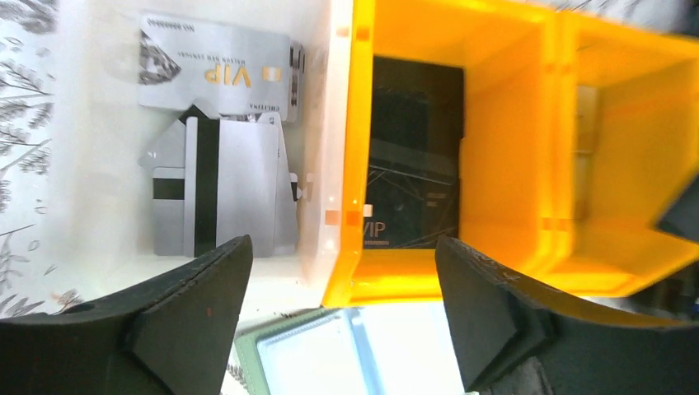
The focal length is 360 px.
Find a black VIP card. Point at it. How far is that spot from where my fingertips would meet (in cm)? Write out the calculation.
Where the fingertips would meet: pixel (346, 245), depth ≈ 14.9 cm
Black VIP card: pixel (418, 88), depth ≈ 25.3 cm
Ahead = object depth − fingertip depth = 25.3 − 14.9 = 10.4 cm
Right of the fingertips ≈ 5.0 cm
Down from the fingertips ≈ -10.0 cm
Straight-line distance = √(ahead² + right² + down²) = √(10.4² + 5.0² + (-10.0)²) = 15.3 cm
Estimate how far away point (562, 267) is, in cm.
25.2
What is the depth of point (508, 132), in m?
0.219
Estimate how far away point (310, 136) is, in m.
0.211
